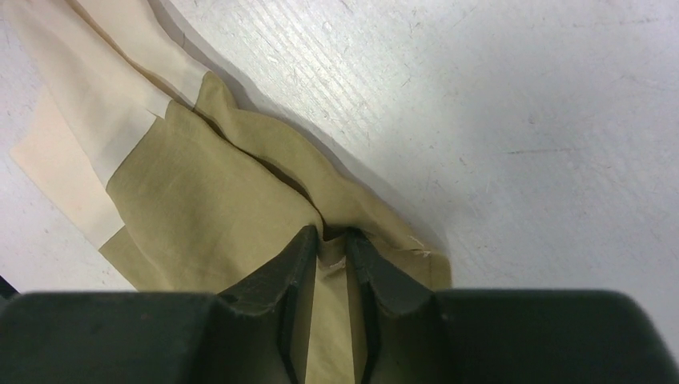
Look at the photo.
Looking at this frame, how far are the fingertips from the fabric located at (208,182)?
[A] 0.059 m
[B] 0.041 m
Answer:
[A]
